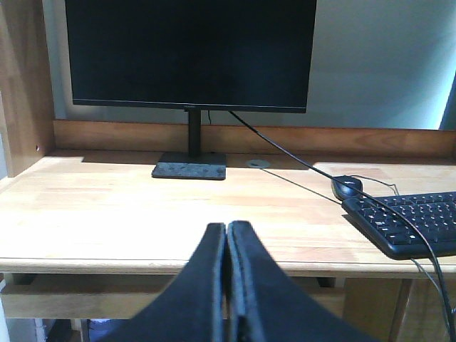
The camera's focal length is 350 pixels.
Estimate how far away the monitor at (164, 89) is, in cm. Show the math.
Physical size ≈ 52.8 cm
Edges: (71, 89), (308, 89)
Size in the image = 308 - 71 = 237 px
Distance = focal length * physical size / size in the image = 350 * 52.8 / 237 = 78.0 cm
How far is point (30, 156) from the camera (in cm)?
85.0
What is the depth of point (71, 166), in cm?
85.6
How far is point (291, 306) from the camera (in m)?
0.07
